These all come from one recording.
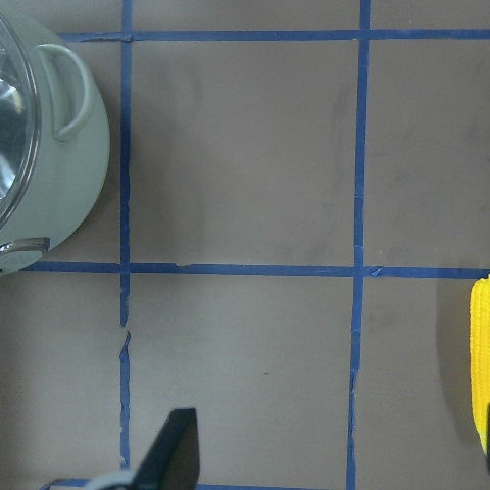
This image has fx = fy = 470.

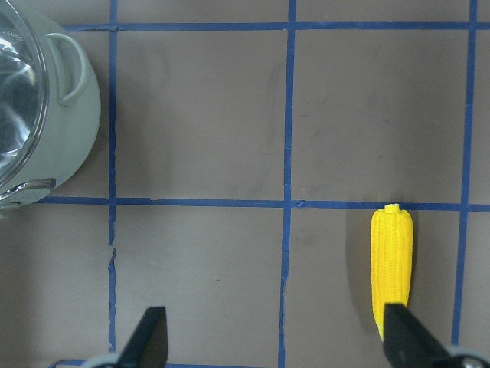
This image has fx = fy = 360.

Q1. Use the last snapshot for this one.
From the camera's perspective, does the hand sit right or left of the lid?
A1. Right.

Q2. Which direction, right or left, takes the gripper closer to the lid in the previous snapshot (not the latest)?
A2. Left.

